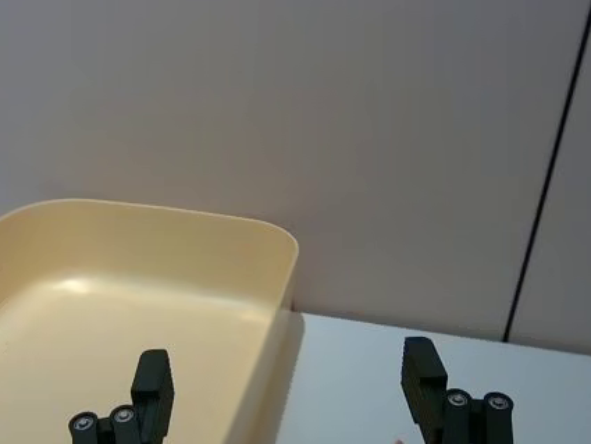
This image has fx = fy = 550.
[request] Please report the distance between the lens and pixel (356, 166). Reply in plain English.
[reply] Measured from the camera, pixel (356, 166) is 42.1 centimetres away.
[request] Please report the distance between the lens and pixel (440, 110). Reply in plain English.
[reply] Measured from the camera, pixel (440, 110) is 39.1 centimetres away.
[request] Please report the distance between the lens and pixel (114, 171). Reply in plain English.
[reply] Measured from the camera, pixel (114, 171) is 46.9 centimetres away.
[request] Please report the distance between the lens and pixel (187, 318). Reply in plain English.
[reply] Measured from the camera, pixel (187, 318) is 46.2 centimetres away.
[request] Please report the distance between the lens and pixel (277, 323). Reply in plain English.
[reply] Measured from the camera, pixel (277, 323) is 35.9 centimetres away.
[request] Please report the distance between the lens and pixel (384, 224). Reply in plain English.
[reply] Measured from the camera, pixel (384, 224) is 43.6 centimetres away.
